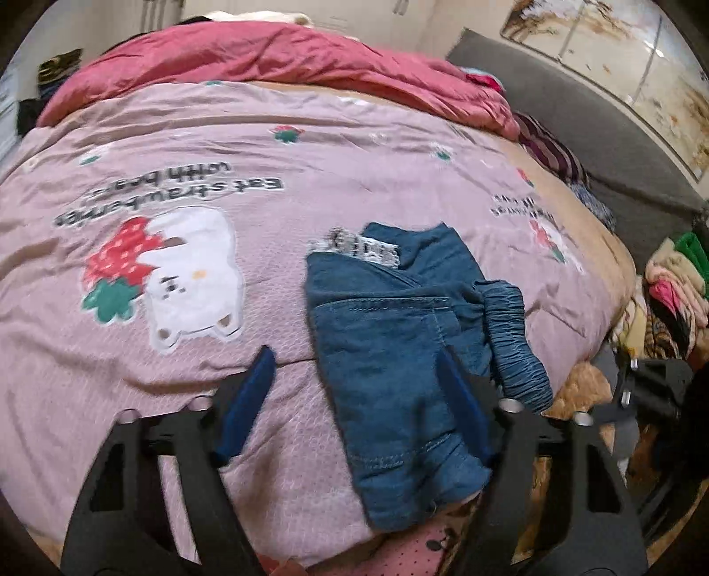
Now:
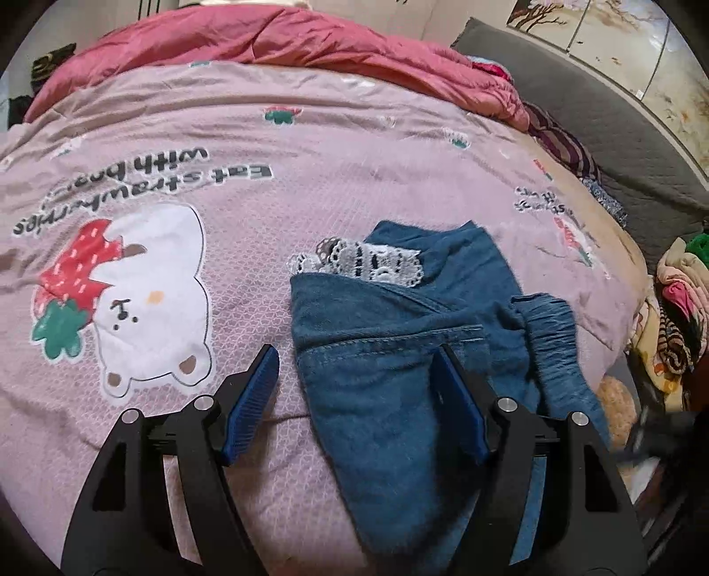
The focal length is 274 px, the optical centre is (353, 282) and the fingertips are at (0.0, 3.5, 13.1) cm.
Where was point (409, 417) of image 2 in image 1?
[389, 357]
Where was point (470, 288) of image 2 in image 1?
[437, 274]
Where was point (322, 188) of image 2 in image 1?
[325, 197]
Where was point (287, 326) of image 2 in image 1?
[299, 294]
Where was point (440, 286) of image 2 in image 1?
[413, 271]
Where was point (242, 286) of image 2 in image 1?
[265, 268]
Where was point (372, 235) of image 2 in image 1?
[364, 232]
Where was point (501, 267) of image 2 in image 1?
[465, 259]
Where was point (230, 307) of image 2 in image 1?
[257, 281]
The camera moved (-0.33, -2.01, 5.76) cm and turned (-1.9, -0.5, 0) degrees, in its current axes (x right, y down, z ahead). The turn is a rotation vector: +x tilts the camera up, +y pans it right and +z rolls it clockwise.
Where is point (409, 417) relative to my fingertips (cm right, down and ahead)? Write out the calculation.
In image 1: (389, 357)
Lens distortion: too large to triangulate
Depth ≈ 10.5 cm
Right of the camera ≈ 2.4 cm
Down from the camera ≈ 5.8 cm
Offset = (right, down, depth) - fingertips = (2.4, 5.8, 10.5) - (0.0, 3.5, 13.1) = (2.4, 2.3, -2.6) cm
Between the fingers? maybe
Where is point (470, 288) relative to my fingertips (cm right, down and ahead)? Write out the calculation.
In image 1: (437, 274)
Lens distortion: too large to triangulate
Depth ≈ 17.7 cm
Right of the camera ≈ 8.1 cm
Down from the camera ≈ 0.4 cm
Offset = (right, down, depth) - fingertips = (8.1, 0.4, 17.7) - (0.0, 3.5, 13.1) = (8.1, -3.1, 4.6) cm
Between the fingers? no
